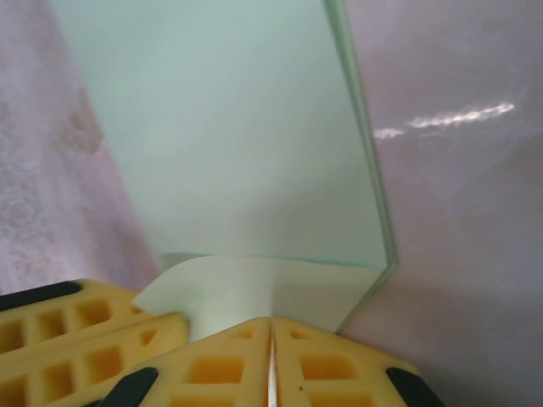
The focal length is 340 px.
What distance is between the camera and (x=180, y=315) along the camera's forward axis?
115 millimetres

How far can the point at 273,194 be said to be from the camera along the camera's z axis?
81 millimetres

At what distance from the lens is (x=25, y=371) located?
0.089m

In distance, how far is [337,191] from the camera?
0.070 metres

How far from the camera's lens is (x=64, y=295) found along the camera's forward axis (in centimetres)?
11.2

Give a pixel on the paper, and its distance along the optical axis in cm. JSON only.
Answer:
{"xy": [238, 127], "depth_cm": 8.3}

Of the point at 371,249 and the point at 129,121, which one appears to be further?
the point at 129,121

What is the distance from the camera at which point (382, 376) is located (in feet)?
0.197

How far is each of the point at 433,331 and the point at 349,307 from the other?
1.8 cm

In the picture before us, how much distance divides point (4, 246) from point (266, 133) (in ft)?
1.334

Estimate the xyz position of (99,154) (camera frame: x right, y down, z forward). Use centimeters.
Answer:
(-7.2, -2.2, 13.9)

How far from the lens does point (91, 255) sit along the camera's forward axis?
0.590 ft

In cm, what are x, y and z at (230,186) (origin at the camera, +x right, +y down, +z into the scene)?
(-1.1, -0.5, 9.1)

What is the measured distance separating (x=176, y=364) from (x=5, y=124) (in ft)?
0.800

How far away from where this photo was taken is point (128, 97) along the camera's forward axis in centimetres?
11.3

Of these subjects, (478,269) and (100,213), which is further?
(100,213)

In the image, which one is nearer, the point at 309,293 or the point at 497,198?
the point at 497,198

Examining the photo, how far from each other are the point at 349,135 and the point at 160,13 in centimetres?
6.6
